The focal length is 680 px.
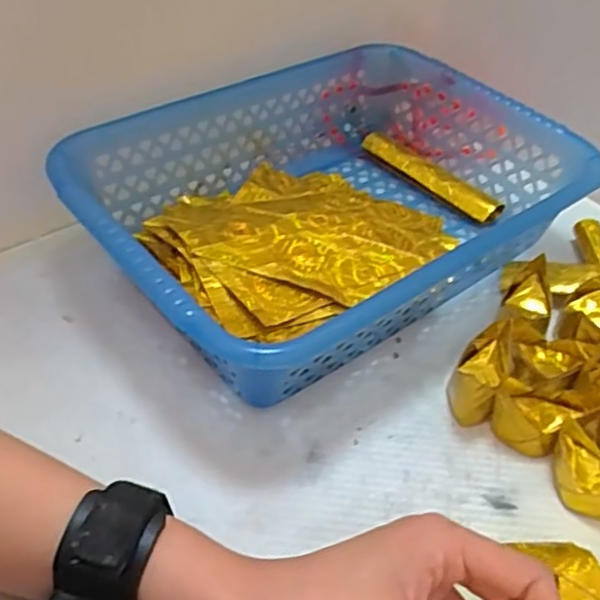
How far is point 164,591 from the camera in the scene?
0.891ft

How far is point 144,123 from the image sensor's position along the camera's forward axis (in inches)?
18.20

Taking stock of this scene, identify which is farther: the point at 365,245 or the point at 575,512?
the point at 365,245

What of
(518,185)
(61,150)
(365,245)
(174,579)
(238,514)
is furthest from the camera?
(518,185)

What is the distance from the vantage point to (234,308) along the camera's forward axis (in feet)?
1.362

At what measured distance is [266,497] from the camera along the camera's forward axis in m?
0.360

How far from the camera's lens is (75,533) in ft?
0.888

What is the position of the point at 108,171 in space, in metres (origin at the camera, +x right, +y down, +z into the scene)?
(-0.129, -0.087, 0.454)

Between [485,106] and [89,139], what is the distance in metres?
0.297

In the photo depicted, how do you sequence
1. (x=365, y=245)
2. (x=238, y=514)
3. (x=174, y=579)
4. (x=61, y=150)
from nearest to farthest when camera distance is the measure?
1. (x=174, y=579)
2. (x=238, y=514)
3. (x=61, y=150)
4. (x=365, y=245)

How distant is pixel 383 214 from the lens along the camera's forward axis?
505mm

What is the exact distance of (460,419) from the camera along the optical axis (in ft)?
1.299

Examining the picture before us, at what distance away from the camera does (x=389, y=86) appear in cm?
57.5

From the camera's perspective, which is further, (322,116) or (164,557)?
(322,116)

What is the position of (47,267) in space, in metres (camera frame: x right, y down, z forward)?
(-0.174, -0.023, 0.470)

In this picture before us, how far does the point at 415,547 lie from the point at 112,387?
0.207 metres

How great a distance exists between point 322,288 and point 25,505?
0.210m

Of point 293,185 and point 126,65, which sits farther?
point 293,185

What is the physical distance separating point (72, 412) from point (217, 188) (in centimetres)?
21.1

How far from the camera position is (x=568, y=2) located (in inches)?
26.20

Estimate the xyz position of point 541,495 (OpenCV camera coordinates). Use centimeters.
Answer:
(13.1, 10.5, 36.9)

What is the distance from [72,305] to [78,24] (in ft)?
0.600

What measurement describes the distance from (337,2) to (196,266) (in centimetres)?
21.8
